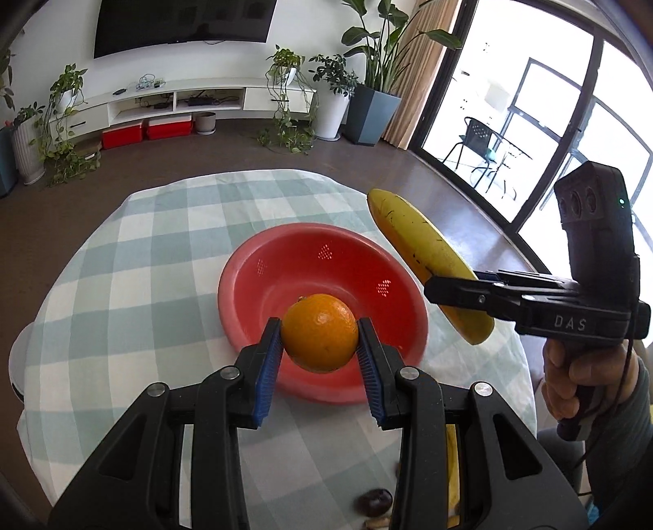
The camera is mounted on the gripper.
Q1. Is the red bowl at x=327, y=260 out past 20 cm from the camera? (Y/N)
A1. Y

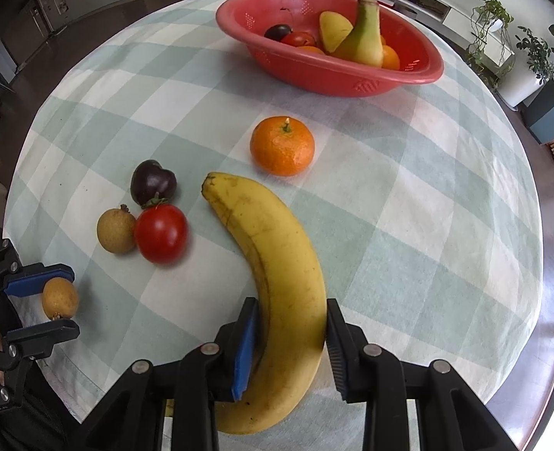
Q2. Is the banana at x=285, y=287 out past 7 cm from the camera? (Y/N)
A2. Y

